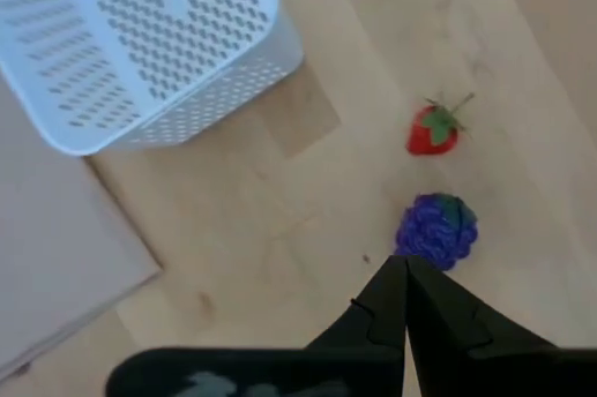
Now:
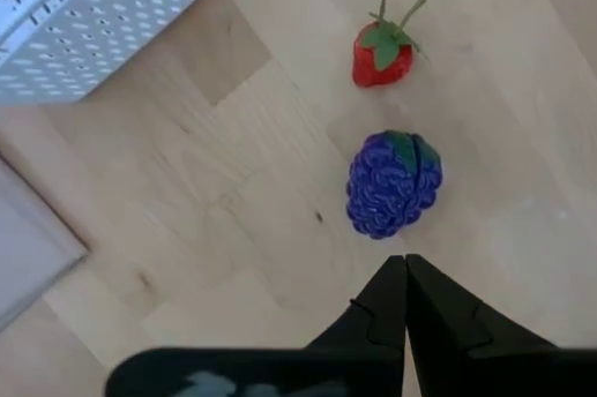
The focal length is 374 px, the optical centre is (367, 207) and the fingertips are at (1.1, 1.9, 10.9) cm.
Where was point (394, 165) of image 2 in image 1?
[441, 222]
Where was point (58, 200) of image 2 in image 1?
[145, 227]
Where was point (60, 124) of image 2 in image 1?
[159, 164]
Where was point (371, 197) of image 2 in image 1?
[419, 247]
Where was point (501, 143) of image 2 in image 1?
[528, 210]
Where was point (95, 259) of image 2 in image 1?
[165, 277]
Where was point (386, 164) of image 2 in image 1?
[434, 220]
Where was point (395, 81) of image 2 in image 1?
[442, 153]
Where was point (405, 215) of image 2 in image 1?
[445, 263]
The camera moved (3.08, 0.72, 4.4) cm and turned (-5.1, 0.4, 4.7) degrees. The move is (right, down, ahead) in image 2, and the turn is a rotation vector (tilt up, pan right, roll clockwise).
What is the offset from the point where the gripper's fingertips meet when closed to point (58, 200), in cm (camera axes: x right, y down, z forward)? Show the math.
Match in image 1: (145, 227)
Lens distortion: small
Corrected for the turn = (145, 227) rotated by (5.1, -0.4, -4.7) degrees = (143, 212)
Parallax in x = 143 - 58 = 85 px
Pixels from centre = 143 - 367 = -224 px
Depth = (focal length · move right - pixels from centre · move ahead) / parallax = (374 · 3.08 - (-224) · 4.4) / 85 = (1151.92 - (-985.6)) / 85 = 2137.52 / 85 = 25.1 cm
Right of the camera ≈ -21.0 cm
Down from the camera ≈ -0.5 cm
Offset = (right, down, depth) - fingertips = (-21.0, -0.5, 25.1) - (1.1, 1.9, 10.9) = (-22.1, -2.4, 14.2) cm
Between the fingers? no
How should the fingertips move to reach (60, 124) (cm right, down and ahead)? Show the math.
Match in image 1: (159, 164)
Lens distortion: small
Corrected for the turn = (159, 164) rotated by (5.1, -0.4, -4.7) degrees = (149, 147)
Parallax in x = 149 - 60 = 89 px
Pixels from centre = 149 - 367 = -218 px
Depth = (focal length · move right - pixels from centre · move ahead) / parallax = (374 · 3.08 - (-218) · 4.4) / 89 = (1151.92 - (-959.2)) / 89 = 2111.12 / 89 = 23.7 cm
Right of the camera ≈ -19.7 cm
Down from the camera ≈ -5.4 cm
Offset = (right, down, depth) - fingertips = (-19.7, -5.4, 23.7) - (1.1, 1.9, 10.9) = (-20.8, -7.3, 12.8) cm
Between the fingers? no
